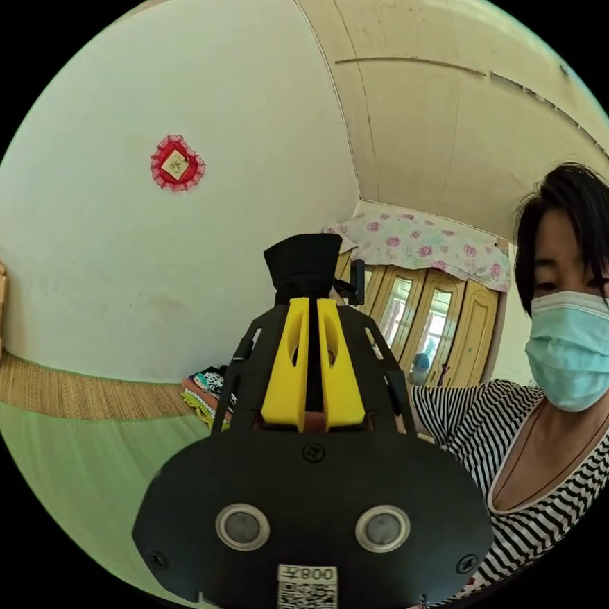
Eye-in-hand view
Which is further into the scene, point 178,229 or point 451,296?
Point 451,296
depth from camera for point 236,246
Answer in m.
Roughly 1.40 metres
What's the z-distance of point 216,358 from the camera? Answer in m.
Roughly 1.54 metres
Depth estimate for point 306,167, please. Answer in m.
Roughly 1.70 metres
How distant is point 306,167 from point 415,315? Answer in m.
Roughly 1.98 metres
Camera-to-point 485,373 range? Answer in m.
Roughly 1.64 metres
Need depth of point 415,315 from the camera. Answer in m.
Roughly 2.01 metres
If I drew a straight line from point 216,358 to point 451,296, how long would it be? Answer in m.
Roughly 2.52 metres
